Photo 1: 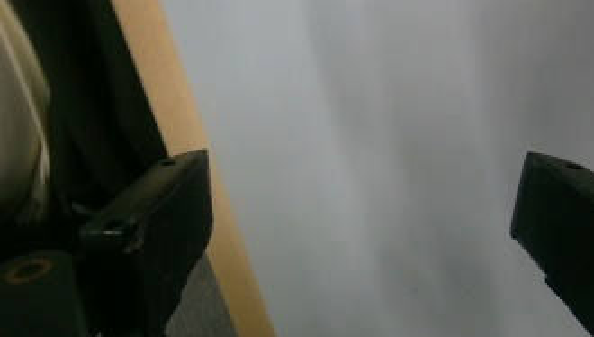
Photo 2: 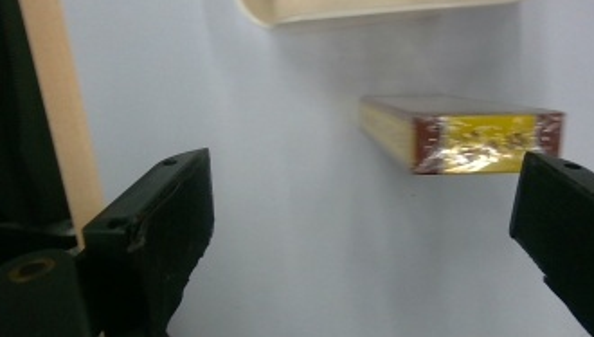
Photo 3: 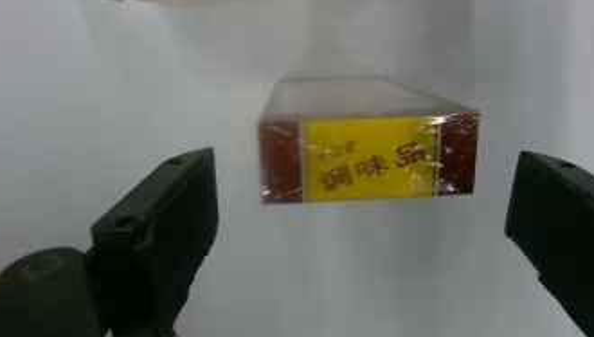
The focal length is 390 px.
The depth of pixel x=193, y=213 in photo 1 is 90 millimetres.
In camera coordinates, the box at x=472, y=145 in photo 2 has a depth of 143 millimetres.
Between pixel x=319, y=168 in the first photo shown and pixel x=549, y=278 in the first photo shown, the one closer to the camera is pixel x=549, y=278 in the first photo shown.
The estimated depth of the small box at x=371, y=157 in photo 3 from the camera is 102 millimetres.
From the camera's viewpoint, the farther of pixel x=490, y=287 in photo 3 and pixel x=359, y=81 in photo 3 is pixel x=490, y=287 in photo 3.
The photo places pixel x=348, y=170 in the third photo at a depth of 103 millimetres.
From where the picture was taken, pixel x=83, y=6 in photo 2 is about 248 millimetres away.
